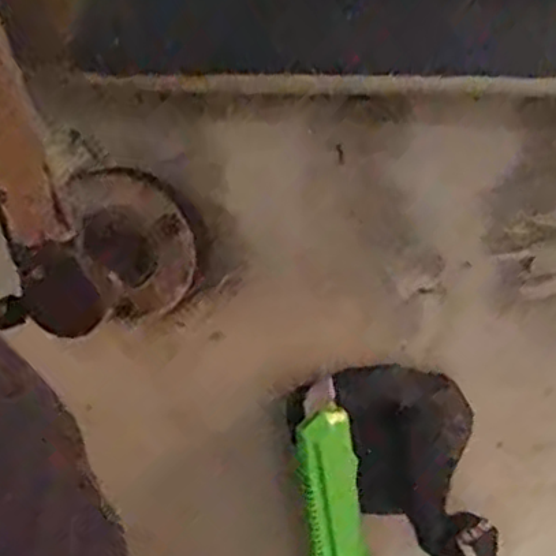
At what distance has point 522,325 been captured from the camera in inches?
17.72

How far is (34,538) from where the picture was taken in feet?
0.704

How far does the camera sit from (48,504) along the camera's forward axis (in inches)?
8.56

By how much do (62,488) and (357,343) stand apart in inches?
11.12

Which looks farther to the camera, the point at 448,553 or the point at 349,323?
the point at 349,323

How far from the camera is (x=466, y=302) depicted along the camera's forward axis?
1.495ft

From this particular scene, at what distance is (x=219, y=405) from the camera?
518 mm

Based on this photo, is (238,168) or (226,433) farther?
(226,433)

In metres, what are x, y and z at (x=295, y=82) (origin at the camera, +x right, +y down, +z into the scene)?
(0.008, -0.073, 0.353)

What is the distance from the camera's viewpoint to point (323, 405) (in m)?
0.438

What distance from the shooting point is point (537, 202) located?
0.432m

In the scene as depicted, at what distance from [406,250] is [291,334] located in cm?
8.6

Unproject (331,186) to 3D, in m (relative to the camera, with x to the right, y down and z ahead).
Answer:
(0.028, -0.045, 0.449)

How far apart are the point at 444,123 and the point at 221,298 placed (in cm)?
16.6

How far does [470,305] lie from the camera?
45.6 cm

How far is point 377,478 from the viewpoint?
17.88 inches

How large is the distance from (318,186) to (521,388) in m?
0.152

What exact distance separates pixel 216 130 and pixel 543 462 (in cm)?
25.0

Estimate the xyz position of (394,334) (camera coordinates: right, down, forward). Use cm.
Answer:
(6.4, 3.1, 47.4)

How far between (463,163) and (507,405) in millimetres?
138
